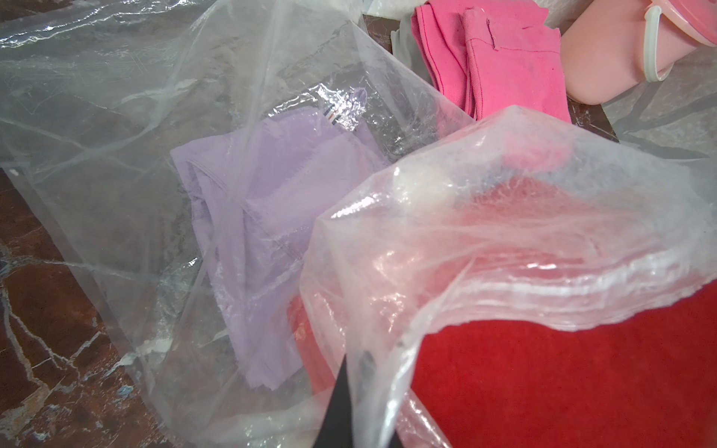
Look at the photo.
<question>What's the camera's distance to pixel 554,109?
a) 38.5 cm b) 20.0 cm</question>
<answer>a)</answer>
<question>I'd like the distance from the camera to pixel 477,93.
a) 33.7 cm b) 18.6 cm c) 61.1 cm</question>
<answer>a)</answer>
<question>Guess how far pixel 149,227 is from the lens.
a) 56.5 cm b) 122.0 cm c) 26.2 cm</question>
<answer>c)</answer>
